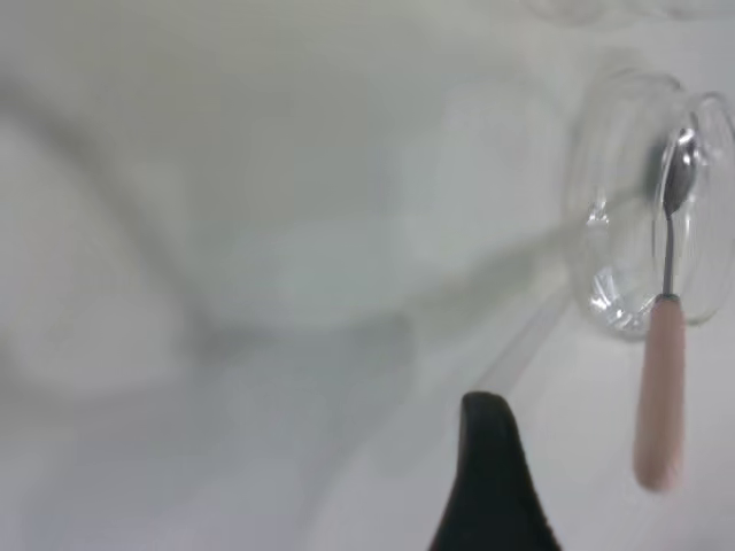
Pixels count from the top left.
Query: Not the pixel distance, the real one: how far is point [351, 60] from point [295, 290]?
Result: 5.1cm
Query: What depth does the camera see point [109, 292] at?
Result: 12.0cm
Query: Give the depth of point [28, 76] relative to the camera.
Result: 10.6cm
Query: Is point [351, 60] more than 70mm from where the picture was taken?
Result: yes
